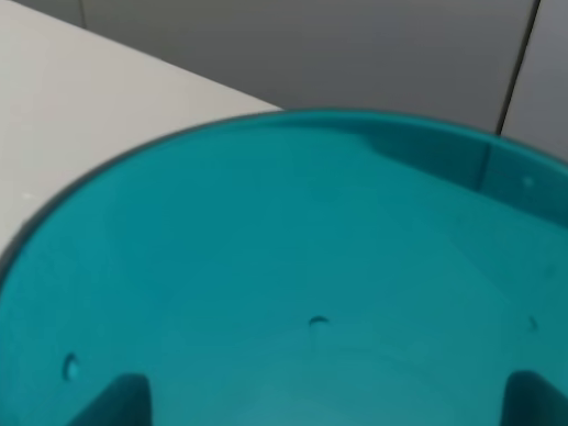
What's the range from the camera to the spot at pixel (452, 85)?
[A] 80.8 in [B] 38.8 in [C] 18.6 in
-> [C]
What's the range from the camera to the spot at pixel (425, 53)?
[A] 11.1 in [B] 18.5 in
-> [B]
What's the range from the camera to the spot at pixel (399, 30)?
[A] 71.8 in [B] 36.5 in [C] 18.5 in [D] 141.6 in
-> [C]
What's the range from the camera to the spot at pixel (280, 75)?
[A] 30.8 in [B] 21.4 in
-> [B]
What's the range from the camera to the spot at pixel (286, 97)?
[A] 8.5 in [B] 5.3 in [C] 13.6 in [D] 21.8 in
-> [D]
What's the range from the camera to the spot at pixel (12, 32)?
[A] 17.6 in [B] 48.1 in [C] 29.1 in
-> [A]
